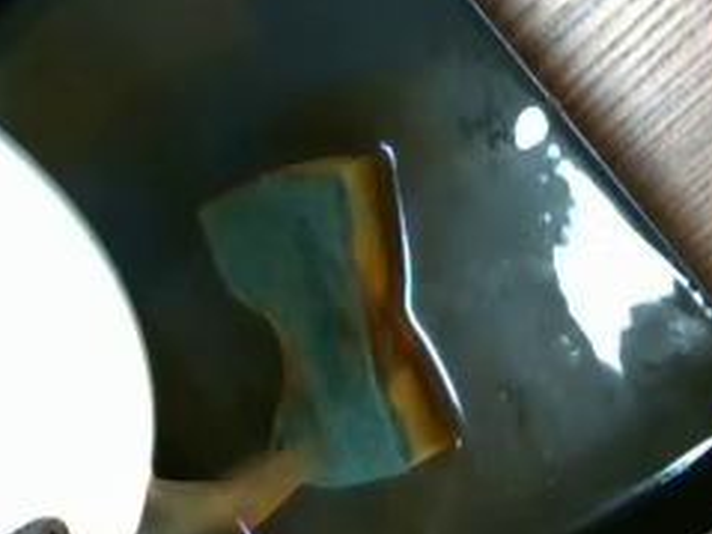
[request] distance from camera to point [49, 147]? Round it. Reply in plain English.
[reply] Looks like 34cm.
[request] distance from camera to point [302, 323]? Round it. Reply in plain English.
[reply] Looks like 29cm.
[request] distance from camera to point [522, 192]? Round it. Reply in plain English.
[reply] Looks like 28cm.
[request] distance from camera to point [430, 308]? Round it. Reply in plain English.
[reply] Looks like 30cm.
